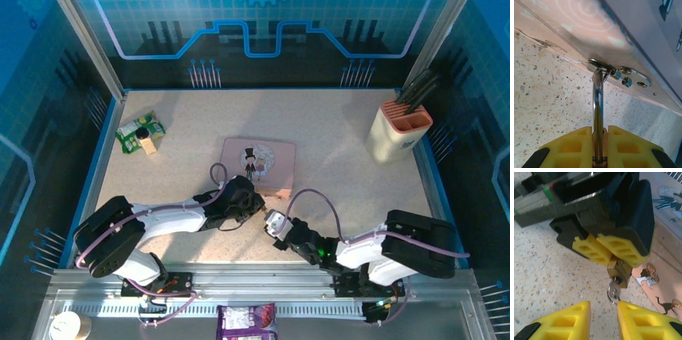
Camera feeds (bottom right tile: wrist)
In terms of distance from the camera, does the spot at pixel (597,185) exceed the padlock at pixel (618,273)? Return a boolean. false
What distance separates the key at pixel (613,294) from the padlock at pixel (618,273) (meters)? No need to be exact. About 0.02 m, straight-line.
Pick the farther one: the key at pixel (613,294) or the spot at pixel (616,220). My answer is the key at pixel (613,294).
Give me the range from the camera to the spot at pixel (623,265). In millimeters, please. Maybe 113 mm.
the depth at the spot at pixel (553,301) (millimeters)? It's 142 mm away.
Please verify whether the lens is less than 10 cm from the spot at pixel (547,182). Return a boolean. true
